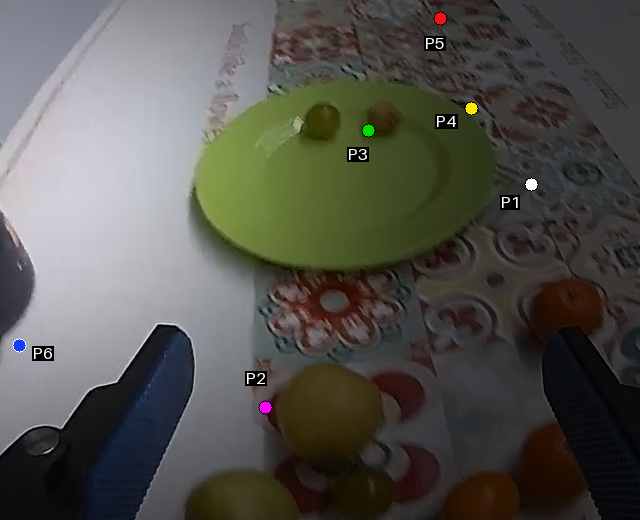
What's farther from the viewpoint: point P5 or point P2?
point P5

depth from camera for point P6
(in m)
0.322 m

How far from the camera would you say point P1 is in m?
0.376 m

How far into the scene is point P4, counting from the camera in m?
0.452 m

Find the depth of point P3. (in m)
0.431 m

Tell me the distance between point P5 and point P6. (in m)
0.561 m

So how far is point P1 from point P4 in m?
0.112 m

